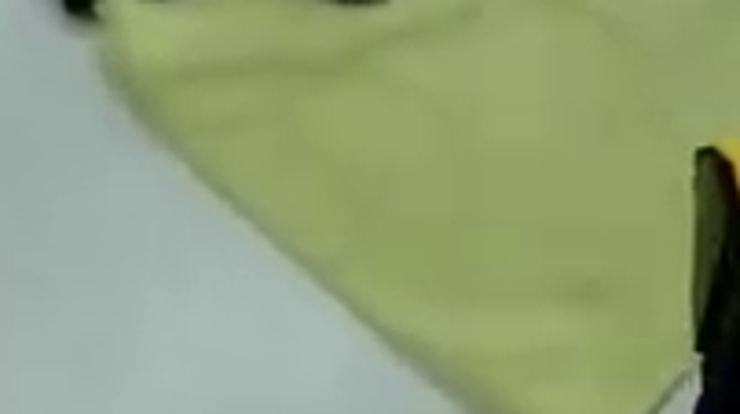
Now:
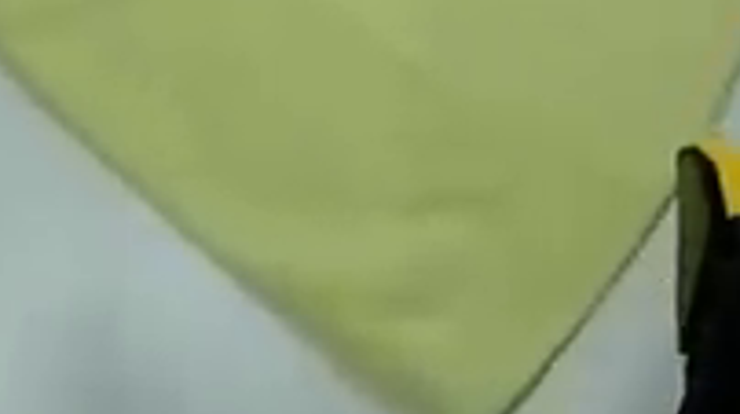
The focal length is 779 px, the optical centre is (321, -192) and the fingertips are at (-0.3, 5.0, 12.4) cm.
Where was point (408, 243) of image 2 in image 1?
[540, 325]
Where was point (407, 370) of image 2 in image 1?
out of view
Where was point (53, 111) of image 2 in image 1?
[241, 212]
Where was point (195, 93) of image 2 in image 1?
[364, 198]
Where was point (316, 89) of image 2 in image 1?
[466, 197]
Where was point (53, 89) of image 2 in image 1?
[238, 192]
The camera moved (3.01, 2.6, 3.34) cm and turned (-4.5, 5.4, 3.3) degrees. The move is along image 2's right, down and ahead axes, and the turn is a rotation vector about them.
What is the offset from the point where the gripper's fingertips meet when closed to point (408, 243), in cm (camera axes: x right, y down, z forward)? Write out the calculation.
In image 1: (540, 325)
Lens distortion: too large to triangulate
Depth by eye ≈ 15.1 cm
Right of the camera ≈ 1.9 cm
Down from the camera ≈ 9.6 cm
Offset = (right, down, depth) - fingertips = (1.9, 9.6, 15.1) - (-0.3, 5.0, 12.4) = (2.2, 4.6, 2.7) cm
Would the fingertips close on that exact spot? no
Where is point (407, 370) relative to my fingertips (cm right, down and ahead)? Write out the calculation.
In image 1: out of view, so can't triangulate
Depth by eye ≈ 12.7 cm
Right of the camera ≈ 1.7 cm
Down from the camera ≈ 11.4 cm
Offset = (right, down, depth) - fingertips = (1.7, 11.4, 12.7) - (-0.3, 5.0, 12.4) = (2.0, 6.4, 0.3) cm
Would the fingertips close on that exact spot? no
